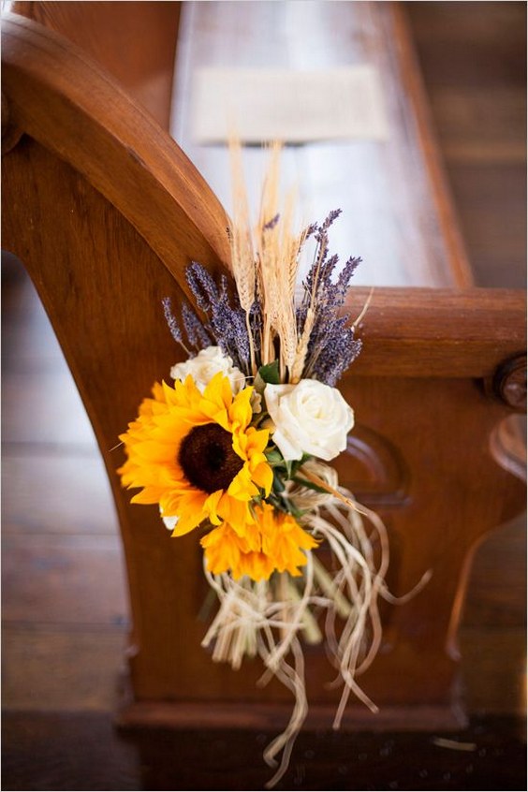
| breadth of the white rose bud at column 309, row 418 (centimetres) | 6.3 |
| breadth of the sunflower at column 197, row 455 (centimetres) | 12.6 |
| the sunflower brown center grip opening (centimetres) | 4.7 |
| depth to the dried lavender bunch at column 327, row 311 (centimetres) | 89.8 |
